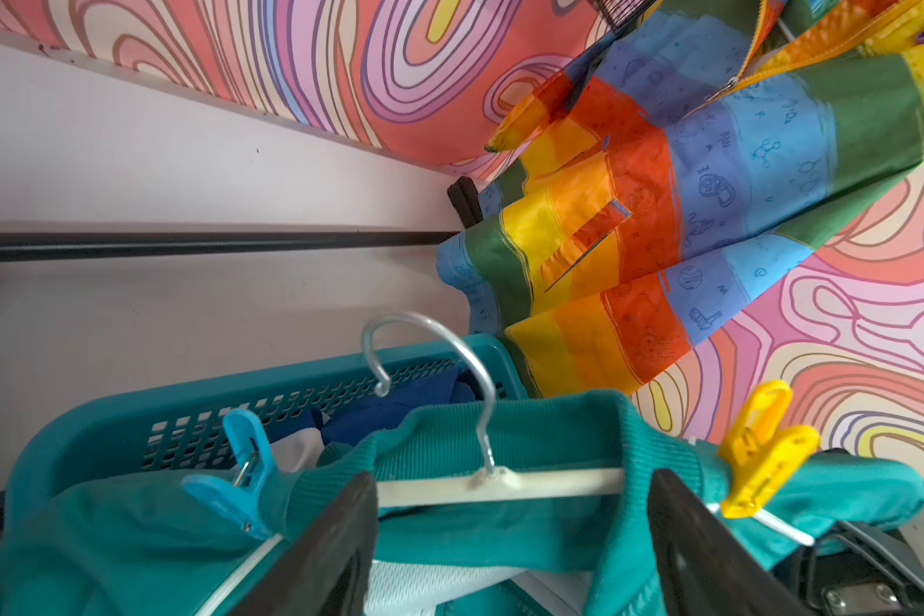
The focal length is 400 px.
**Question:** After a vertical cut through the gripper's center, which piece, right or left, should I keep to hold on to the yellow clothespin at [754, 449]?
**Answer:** right

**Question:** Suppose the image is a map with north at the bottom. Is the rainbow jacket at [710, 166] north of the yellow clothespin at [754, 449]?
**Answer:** no

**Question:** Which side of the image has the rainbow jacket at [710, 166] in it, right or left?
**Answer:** right

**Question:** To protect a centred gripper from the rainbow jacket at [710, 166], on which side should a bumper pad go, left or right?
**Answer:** right

